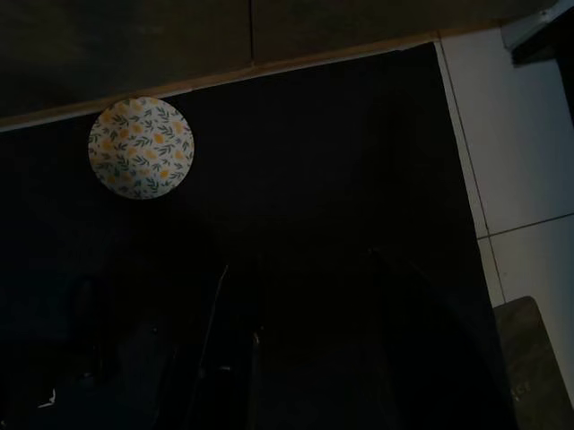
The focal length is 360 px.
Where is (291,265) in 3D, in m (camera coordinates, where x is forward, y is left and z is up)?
(0.674, -0.013, -0.107)

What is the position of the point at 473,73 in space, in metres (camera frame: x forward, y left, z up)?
(0.733, -0.386, 0.273)

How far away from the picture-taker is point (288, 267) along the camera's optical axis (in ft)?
2.209

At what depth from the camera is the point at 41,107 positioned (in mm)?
581

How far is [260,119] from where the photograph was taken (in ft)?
2.242

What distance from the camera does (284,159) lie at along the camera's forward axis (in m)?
0.683

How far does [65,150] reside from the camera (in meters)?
0.664

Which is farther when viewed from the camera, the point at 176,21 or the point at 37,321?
the point at 37,321

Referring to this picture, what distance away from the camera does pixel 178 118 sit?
2.205ft

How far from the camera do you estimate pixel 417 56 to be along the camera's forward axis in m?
0.712

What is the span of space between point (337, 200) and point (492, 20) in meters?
0.444

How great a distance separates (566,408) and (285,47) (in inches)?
34.16

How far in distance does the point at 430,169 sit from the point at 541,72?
325mm

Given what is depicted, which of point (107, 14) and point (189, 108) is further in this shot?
point (189, 108)

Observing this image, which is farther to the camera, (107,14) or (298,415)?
(298,415)

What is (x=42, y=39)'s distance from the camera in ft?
1.376

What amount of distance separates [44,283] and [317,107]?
23.51 inches

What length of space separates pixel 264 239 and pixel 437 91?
44.9cm

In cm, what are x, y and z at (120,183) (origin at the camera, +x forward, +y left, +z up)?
(66.4, 30.1, 4.6)

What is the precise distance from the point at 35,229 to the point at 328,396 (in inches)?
24.29

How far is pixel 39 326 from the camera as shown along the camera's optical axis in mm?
647
